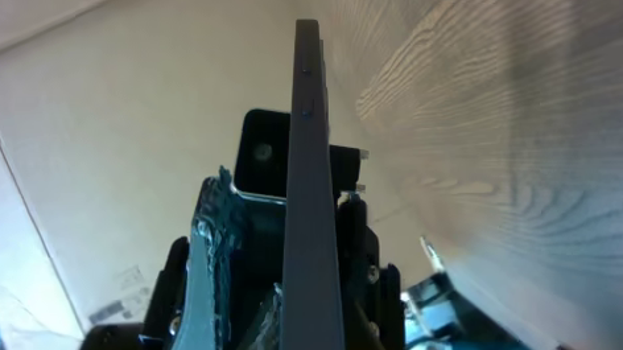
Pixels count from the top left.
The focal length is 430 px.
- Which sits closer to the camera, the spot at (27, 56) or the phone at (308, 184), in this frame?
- the phone at (308, 184)
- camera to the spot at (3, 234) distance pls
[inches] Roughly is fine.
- 35 in
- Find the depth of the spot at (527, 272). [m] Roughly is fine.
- 0.44 m
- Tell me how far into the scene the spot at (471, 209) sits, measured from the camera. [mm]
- 498 mm
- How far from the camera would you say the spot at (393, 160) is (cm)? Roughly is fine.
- 75 cm
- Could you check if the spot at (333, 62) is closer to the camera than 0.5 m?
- no
